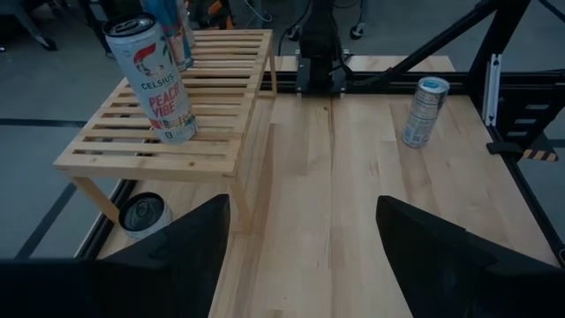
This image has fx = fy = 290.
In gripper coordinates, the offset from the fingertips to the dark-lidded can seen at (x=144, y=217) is 17.7cm left, 12.3cm down and 19.8cm forward.
